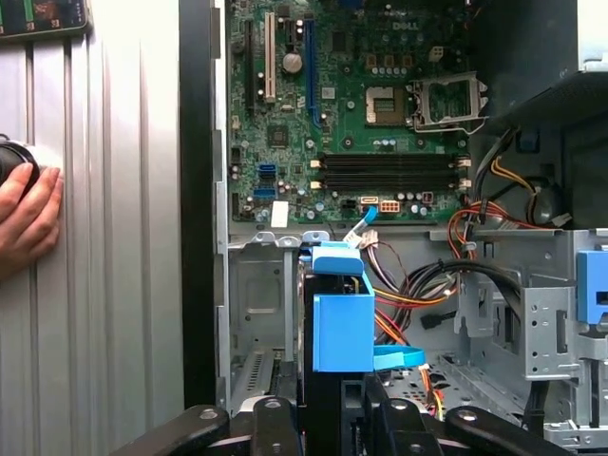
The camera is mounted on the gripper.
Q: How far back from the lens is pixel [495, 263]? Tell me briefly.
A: Pixel [495, 263] has a depth from the camera of 0.34 m.
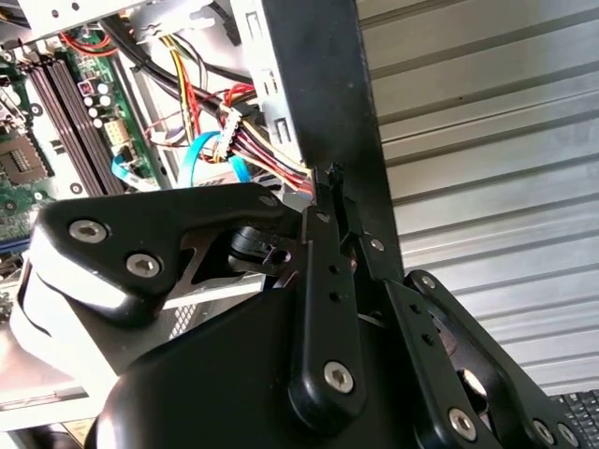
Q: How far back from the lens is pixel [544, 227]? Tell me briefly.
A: Pixel [544, 227] has a depth from the camera of 0.36 m.
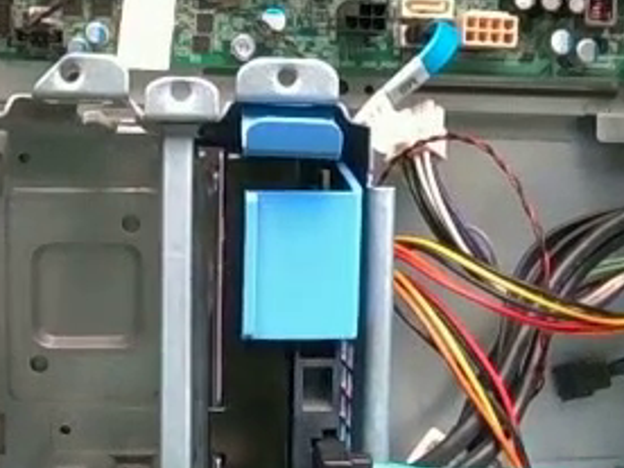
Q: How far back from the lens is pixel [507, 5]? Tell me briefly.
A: Pixel [507, 5] has a depth from the camera of 0.30 m.
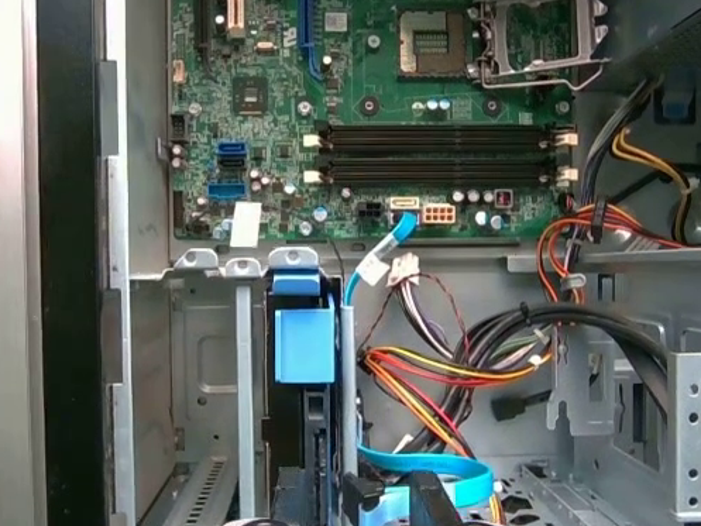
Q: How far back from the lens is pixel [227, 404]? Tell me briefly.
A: Pixel [227, 404] has a depth from the camera of 0.35 m.
